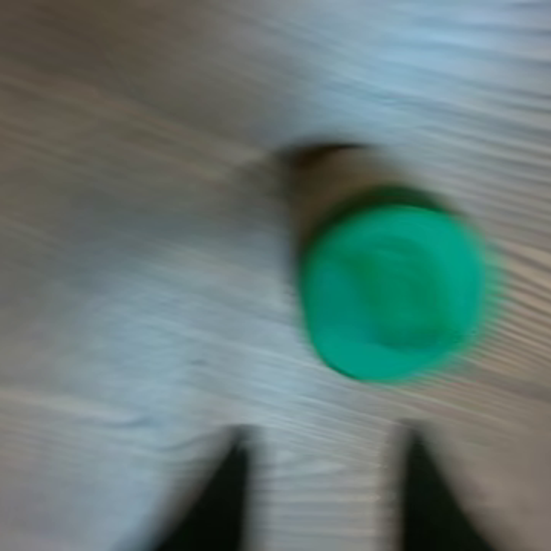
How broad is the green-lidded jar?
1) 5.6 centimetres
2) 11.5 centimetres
1)
